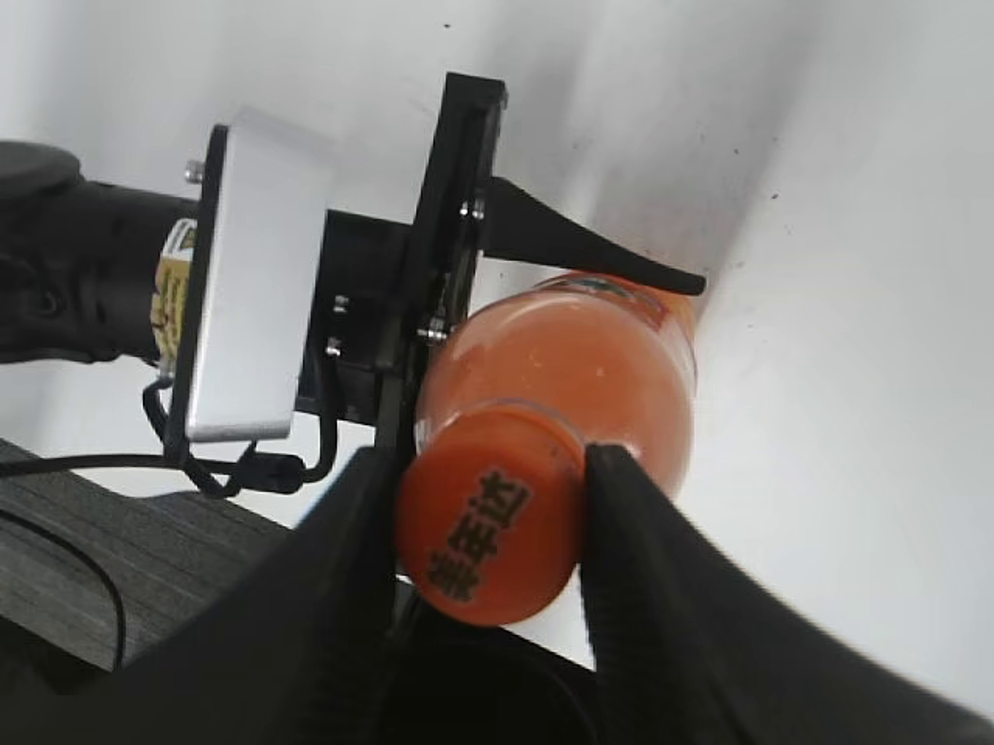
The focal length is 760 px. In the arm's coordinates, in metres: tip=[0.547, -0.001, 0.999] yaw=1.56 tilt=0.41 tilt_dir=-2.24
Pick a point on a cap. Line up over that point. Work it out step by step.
Cap: at (490, 526)
Where the gripper would land: (493, 504)
Error right in the image ≈ 0.005 m
Error up in the image ≈ 0.003 m
Image right, in the arm's axes = (cos(yaw), sin(yaw)) = (cos(1.56), sin(1.56)) = (0.011, 1.000)
Image up, in the arm's axes = (-sin(yaw), cos(yaw)) = (-1.000, 0.011)
Move = error right · image right + error up · image up = 0.005 · (0.011, 1.000) + 0.003 · (-1.000, 0.011) = (-0.003, 0.005) m
New position = tip + move = (0.547, -0.001) + (-0.003, 0.005) = (0.544, 0.004) m
Length of the move = √((-0.003)² + 0.005²) = 0.006 m
Lined up before moving (within 0.02 m)? 0.006 < 0.02, so yes
